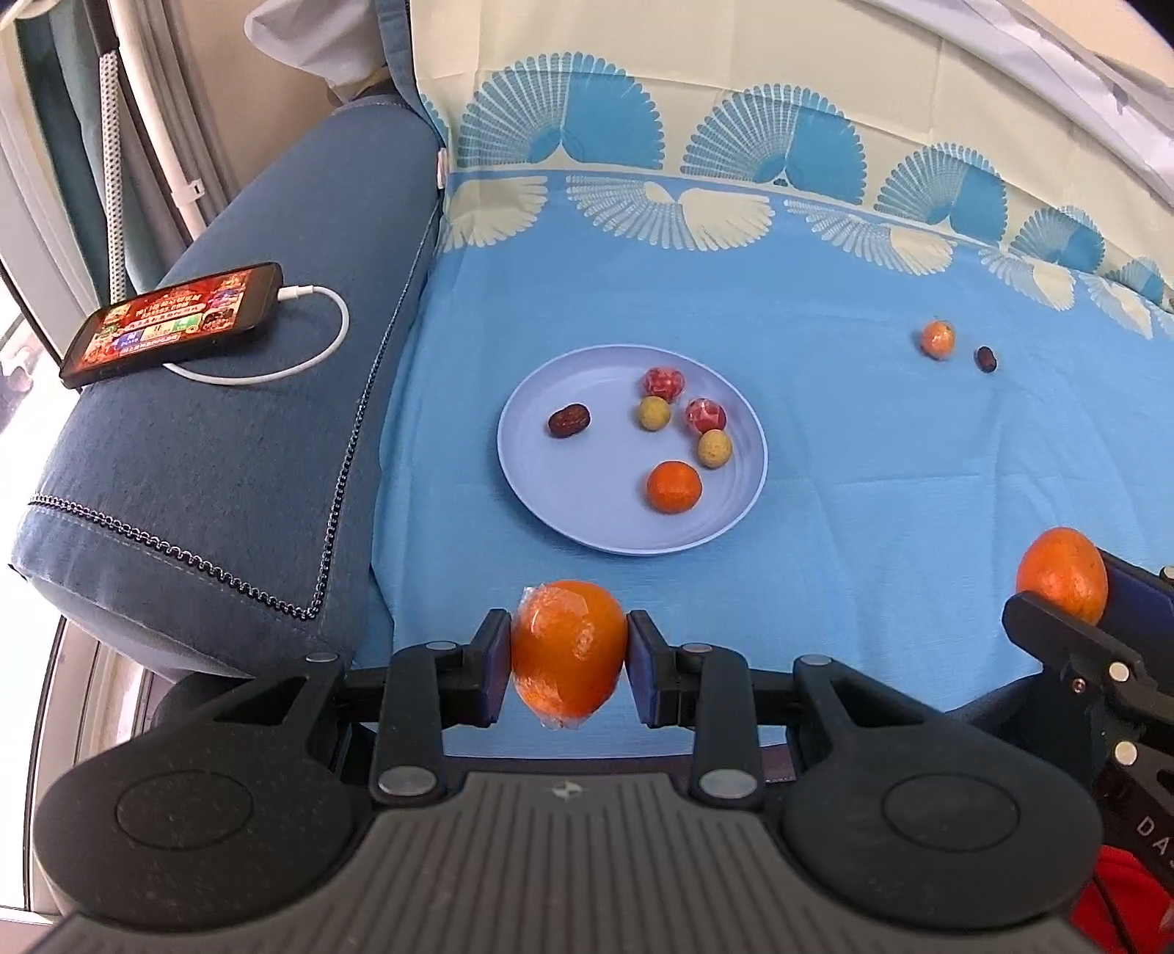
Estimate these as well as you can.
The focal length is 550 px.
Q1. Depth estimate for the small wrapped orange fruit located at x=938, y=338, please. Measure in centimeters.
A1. 47.0 cm

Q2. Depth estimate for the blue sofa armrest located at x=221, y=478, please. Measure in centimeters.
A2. 24.3 cm

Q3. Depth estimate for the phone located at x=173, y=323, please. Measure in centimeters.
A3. 25.8 cm

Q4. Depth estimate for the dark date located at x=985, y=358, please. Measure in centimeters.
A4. 47.7 cm

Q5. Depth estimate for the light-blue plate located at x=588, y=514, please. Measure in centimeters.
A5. 37.9 cm

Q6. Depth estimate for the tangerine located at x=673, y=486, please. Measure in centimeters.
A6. 36.8 cm

